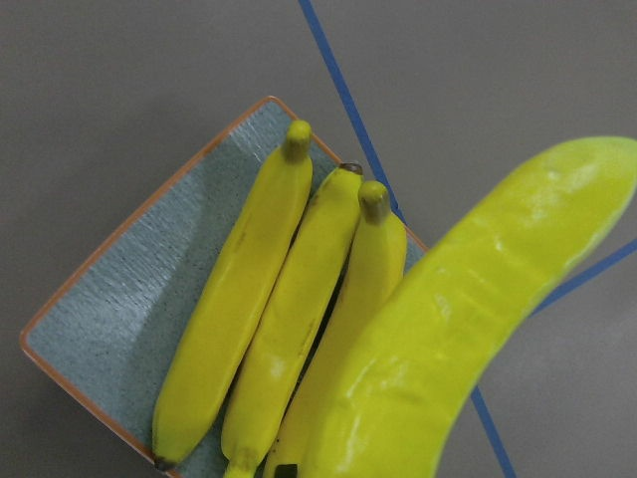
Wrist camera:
Seen from the camera, of the surface at column 165, row 155 and the surface at column 165, row 299 the further one is the surface at column 165, row 155.
The estimated depth of the surface at column 121, row 119 from the camera is 33cm.
The distance between the camera and the surface at column 173, row 445 comes out to 25cm.
A straight line from the surface at column 285, row 306 to the surface at column 165, row 155 would be 15cm long.
From the lens, the surface at column 541, row 390 is about 41cm away.
Seen from the camera, the surface at column 285, row 306 lies at a depth of 27cm.
In this image, the depth of the surface at column 357, row 394 is roughly 16cm.
